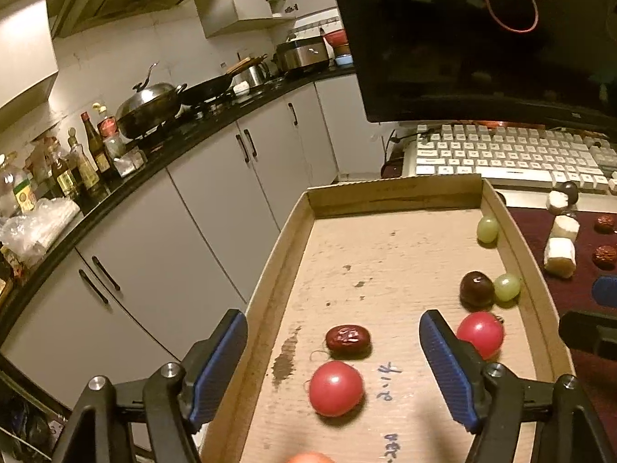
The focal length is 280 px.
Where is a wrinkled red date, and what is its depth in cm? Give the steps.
Position in the image: (348, 341)
Edge pixels: (325, 339), (370, 339)
Apparent span = 370 - 325 = 45 px
True span ≈ 3.0 cm
Depth = focal length * true span / apparent span = 280 * 3.0 / 45 = 18.7 cm
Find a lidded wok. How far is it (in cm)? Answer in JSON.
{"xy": [149, 110], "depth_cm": 80.3}
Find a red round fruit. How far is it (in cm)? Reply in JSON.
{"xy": [335, 387], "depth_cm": 14.0}
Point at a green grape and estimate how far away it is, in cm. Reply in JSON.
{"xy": [506, 286], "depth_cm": 17.9}
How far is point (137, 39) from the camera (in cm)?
88.1
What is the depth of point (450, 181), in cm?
27.7
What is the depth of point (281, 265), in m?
0.245
